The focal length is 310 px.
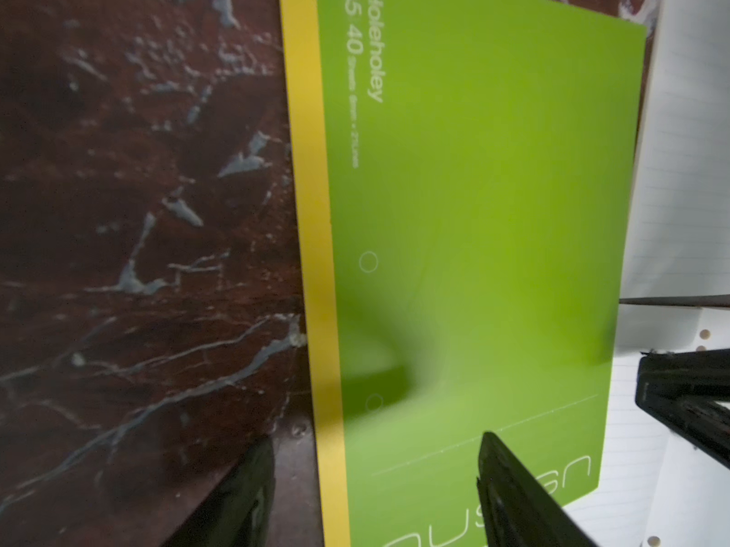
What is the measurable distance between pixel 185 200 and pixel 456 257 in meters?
0.09

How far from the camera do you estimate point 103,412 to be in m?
0.09

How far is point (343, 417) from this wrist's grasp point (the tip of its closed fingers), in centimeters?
1.9

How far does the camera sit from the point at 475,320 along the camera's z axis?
0.12 m

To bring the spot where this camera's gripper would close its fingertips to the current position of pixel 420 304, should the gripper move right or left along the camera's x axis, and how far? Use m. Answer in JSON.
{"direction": "right", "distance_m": 0.017}

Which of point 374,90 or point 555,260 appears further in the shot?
point 555,260

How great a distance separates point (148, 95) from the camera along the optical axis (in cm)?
7.9

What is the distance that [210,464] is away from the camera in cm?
9.8

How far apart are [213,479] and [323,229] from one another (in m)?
0.08

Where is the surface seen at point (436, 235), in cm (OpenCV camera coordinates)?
(2.7, -1.3, 11.1)

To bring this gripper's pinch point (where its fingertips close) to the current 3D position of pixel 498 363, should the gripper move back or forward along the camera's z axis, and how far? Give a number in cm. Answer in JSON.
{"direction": "forward", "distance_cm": 3.5}

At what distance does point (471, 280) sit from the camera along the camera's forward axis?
119mm

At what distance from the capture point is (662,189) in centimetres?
14.8

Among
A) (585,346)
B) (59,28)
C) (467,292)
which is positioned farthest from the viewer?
(585,346)

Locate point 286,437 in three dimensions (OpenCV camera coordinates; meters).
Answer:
(-0.026, 0.052, 0.105)

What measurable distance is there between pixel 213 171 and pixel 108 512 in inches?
3.79

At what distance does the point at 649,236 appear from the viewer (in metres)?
0.15

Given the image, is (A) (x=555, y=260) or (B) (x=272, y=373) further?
(A) (x=555, y=260)

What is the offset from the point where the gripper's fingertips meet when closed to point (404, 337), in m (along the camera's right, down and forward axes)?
(0.011, -0.028, 0.018)

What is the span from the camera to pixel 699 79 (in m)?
0.14

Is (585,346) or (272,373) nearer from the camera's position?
(272,373)

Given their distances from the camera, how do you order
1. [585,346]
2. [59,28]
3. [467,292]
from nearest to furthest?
[59,28] → [467,292] → [585,346]

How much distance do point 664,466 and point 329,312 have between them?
24.6cm

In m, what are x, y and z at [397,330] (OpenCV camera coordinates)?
(0.012, 0.019, 0.112)

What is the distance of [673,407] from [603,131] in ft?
0.40

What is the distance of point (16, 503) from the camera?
0.08 m

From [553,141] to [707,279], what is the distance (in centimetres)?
14.6
